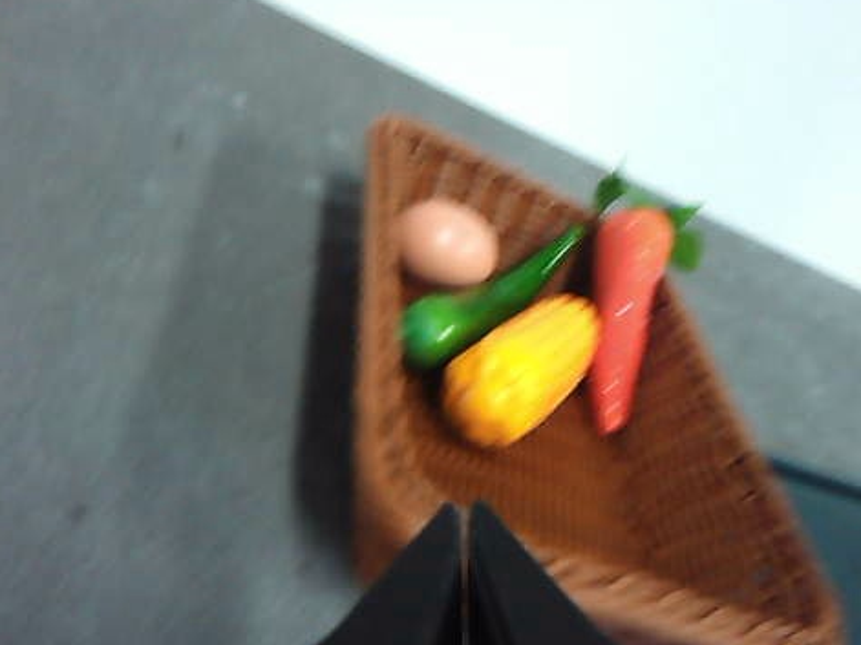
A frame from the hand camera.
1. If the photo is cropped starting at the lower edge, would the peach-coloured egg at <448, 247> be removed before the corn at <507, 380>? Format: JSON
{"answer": "no"}
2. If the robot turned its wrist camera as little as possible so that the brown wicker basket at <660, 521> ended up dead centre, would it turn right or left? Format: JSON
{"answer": "right"}
